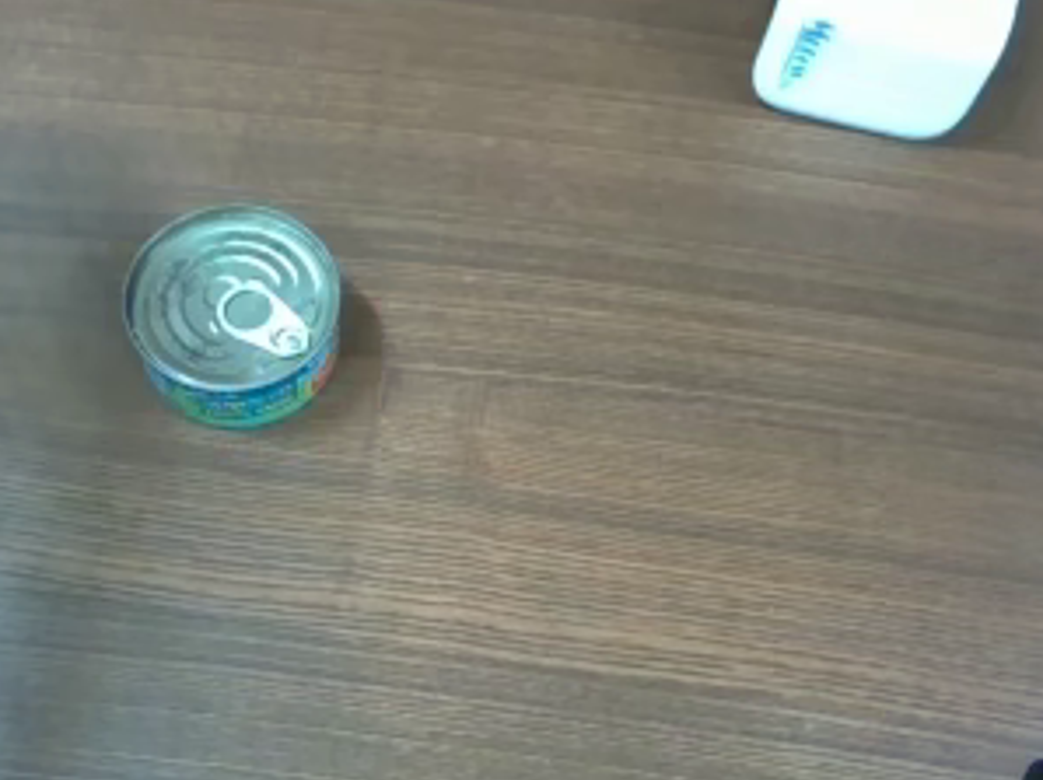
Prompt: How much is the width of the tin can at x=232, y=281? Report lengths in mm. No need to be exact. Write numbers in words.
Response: seventy-three millimetres

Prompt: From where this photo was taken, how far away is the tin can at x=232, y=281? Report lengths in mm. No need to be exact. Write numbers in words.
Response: four hundred millimetres

